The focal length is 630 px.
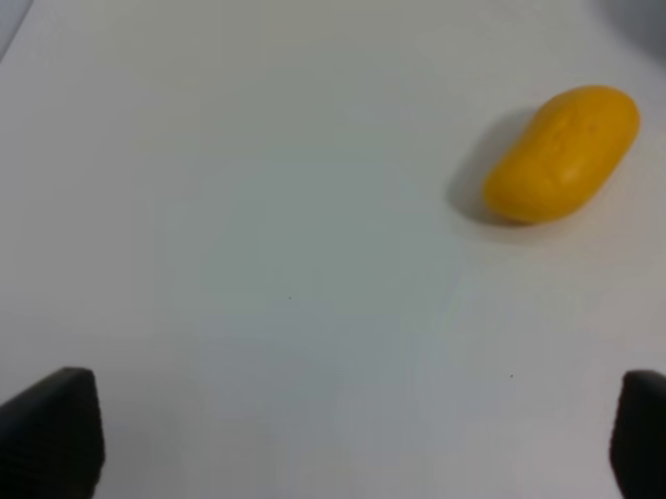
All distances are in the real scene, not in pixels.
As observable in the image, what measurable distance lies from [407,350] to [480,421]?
58 millimetres

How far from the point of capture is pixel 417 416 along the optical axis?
0.365 meters

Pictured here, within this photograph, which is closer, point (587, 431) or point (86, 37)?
point (587, 431)

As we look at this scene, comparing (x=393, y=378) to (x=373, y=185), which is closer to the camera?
(x=393, y=378)

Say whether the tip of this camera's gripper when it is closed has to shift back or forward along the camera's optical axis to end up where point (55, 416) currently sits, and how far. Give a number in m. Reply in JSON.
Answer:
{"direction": "back", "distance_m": 0.020}

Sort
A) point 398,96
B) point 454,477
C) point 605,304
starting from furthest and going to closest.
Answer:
1. point 398,96
2. point 605,304
3. point 454,477

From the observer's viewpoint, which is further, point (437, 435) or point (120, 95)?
point (120, 95)

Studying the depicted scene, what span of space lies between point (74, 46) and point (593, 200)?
40.6cm

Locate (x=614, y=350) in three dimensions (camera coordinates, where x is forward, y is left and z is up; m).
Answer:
(0.389, -0.168, -0.060)

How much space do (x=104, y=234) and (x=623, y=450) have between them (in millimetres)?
369

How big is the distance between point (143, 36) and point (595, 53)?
1.149 ft

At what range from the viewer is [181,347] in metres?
0.382

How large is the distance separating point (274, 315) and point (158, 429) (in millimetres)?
93

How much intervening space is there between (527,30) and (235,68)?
22.8 centimetres

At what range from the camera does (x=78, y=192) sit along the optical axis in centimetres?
43.6

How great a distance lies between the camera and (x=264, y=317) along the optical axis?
394mm

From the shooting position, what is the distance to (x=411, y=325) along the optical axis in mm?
393

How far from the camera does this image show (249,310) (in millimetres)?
396

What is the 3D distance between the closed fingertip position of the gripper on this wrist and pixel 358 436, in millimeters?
246

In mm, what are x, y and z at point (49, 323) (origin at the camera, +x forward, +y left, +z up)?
(388, 176, -43)

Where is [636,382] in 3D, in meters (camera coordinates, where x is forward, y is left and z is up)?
(0.116, -0.054, -0.024)

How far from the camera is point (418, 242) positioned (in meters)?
0.422

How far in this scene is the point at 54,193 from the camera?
0.435 meters

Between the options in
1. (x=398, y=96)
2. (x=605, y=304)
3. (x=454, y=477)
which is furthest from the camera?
(x=398, y=96)

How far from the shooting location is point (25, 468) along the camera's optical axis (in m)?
0.095

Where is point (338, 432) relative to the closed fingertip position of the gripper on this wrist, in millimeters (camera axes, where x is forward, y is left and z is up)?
(235, 3, -72)

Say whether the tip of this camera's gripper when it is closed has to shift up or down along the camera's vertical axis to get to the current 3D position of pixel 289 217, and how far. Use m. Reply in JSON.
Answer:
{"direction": "up", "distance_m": 0.054}
